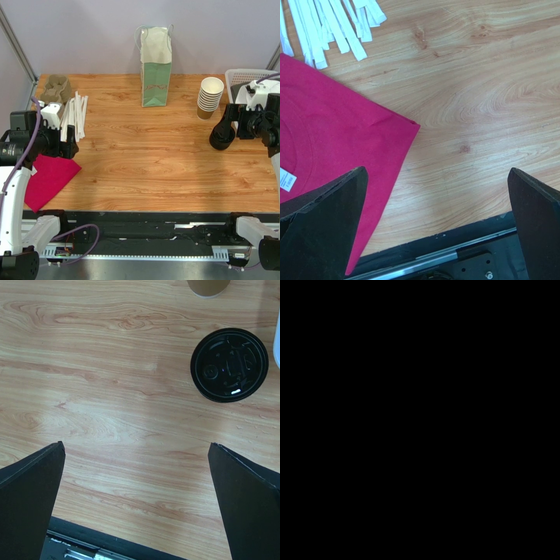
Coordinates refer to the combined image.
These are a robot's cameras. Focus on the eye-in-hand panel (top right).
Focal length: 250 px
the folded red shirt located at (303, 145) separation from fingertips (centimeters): 25.5
